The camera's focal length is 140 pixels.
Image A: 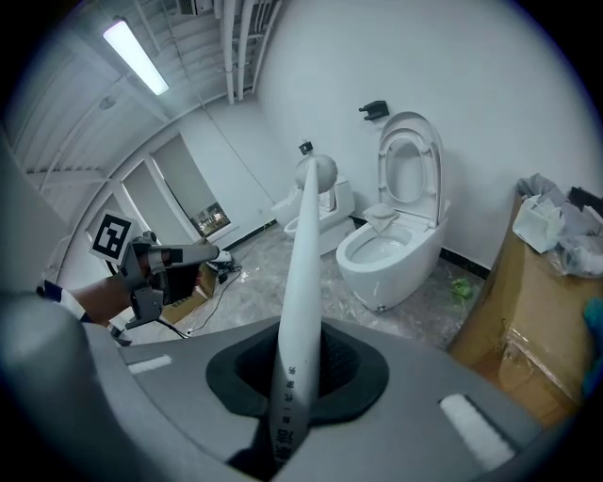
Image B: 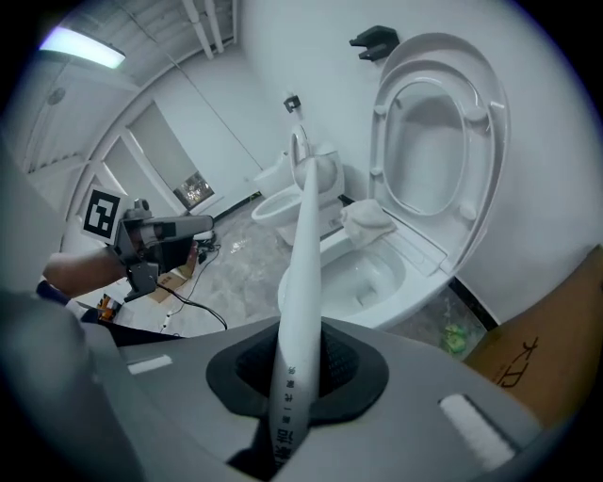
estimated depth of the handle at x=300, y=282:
0.1 meters
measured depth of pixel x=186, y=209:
2.3 meters
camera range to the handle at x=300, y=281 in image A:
0.1 meters
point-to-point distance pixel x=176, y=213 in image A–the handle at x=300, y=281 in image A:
3.2 meters
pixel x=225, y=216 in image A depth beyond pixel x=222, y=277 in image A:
0.8 meters
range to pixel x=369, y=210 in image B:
0.5 meters
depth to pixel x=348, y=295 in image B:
0.6 meters
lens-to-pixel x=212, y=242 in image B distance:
1.9 meters
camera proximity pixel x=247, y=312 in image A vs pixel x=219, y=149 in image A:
Pixel x=247, y=312 in image A
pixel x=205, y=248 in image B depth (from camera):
1.8 meters
